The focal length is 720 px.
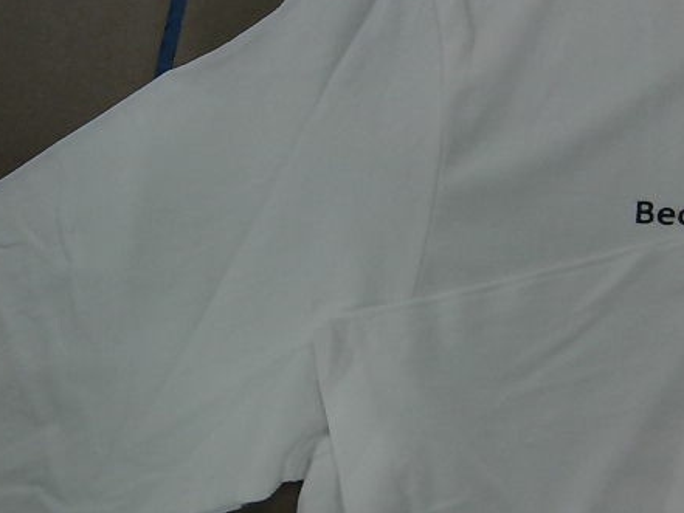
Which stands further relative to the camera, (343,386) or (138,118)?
(138,118)

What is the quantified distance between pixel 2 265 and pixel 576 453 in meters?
0.287

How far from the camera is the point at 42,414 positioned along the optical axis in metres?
0.339

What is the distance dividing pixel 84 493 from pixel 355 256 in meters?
0.163

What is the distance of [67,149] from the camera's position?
36.7 centimetres

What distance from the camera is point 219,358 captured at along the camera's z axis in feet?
1.031

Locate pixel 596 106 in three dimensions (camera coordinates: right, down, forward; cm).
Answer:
(10.0, -5.9, 28.4)

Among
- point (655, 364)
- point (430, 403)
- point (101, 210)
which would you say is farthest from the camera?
point (101, 210)

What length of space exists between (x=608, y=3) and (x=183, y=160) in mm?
199

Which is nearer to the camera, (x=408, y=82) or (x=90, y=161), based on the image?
(x=408, y=82)

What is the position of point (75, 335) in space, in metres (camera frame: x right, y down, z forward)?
(-0.129, 0.038, 0.342)

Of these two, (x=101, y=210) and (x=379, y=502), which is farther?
(x=101, y=210)

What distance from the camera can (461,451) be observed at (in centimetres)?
27.5

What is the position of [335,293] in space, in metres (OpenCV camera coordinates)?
(-0.003, 0.016, 0.303)

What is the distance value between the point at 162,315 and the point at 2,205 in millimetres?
122

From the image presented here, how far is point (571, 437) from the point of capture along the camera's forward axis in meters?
0.264

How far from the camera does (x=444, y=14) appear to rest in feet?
1.025

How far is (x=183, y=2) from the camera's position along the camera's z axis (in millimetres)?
363

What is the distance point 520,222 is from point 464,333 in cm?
4.9

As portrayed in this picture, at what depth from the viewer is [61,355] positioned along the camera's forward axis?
0.343 metres

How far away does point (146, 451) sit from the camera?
317 mm

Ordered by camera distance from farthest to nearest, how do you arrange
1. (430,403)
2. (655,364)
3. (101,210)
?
(101,210) → (430,403) → (655,364)

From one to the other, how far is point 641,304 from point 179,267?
7.66 inches
